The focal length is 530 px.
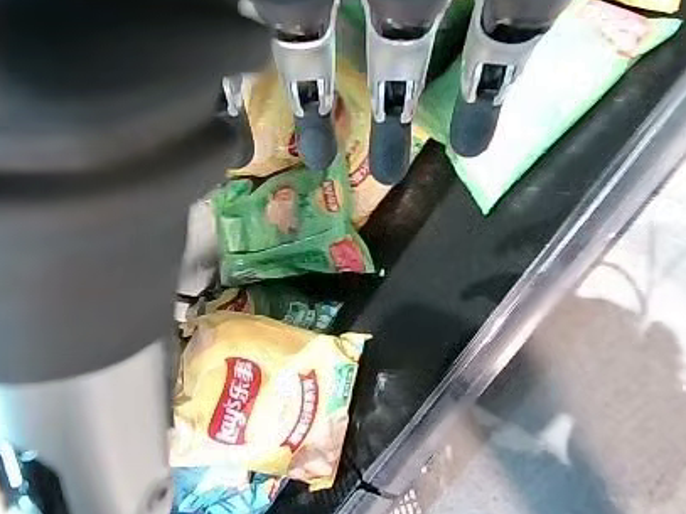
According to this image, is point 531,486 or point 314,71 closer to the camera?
point 314,71

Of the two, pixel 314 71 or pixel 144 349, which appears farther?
pixel 314 71

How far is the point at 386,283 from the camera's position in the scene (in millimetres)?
555

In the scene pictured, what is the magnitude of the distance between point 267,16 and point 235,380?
40.7 cm

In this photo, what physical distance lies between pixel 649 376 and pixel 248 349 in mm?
571

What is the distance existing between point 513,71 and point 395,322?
0.407 m

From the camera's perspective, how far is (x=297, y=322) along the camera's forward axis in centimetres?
58.6

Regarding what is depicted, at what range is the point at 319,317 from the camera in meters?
0.582

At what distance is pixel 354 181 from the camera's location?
534 mm

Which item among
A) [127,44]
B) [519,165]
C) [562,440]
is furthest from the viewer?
[562,440]

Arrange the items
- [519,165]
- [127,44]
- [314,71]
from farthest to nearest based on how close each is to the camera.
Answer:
[519,165]
[314,71]
[127,44]

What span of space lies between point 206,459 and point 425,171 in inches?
14.02

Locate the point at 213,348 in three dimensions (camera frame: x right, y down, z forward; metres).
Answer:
(-0.125, 0.088, 0.504)

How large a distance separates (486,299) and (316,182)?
0.197 metres

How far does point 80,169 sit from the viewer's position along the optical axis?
0.048 meters

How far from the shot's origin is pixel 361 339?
546 mm

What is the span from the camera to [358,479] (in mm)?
536

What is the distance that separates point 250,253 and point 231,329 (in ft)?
0.270

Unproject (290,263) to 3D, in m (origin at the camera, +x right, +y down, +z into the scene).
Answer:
(-0.055, 0.007, 0.558)

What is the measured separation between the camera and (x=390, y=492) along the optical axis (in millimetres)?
538

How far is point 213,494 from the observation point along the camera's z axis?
0.533m

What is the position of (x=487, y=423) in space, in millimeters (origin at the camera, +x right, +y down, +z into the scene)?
(231, 268, 861)
